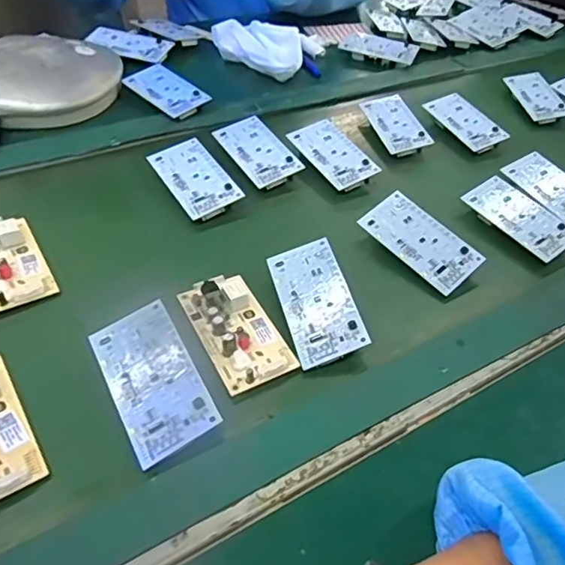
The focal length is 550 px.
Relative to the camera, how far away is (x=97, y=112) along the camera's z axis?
686 millimetres

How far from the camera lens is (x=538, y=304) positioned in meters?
0.456

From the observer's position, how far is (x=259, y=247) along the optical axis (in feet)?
1.749

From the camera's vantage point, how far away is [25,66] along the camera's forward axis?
68.6cm

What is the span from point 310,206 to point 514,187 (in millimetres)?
214

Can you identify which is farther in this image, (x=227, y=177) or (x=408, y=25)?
(x=408, y=25)

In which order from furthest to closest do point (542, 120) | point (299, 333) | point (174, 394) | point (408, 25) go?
point (408, 25) → point (542, 120) → point (299, 333) → point (174, 394)

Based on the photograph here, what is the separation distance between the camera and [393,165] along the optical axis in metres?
0.612

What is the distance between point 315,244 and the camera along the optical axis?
0.482 meters

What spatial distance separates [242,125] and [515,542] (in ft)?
1.692

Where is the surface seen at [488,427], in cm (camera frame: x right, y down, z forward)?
(14.8, 10.4, 37.4)

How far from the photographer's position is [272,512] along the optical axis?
0.349 m

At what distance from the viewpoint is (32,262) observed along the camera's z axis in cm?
51.7

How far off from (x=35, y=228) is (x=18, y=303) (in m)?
0.097

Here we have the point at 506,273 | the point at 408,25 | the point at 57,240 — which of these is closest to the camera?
the point at 506,273

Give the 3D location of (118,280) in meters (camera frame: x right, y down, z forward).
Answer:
(-0.135, -0.003, 0.509)

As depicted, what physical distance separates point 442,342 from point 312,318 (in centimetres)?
10.6

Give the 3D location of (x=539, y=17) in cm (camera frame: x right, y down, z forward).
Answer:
(44.2, -45.8, 86.6)

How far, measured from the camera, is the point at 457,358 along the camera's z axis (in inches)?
16.17

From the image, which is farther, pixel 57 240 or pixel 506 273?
pixel 57 240

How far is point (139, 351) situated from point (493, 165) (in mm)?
416

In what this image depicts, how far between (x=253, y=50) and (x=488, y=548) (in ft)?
2.280
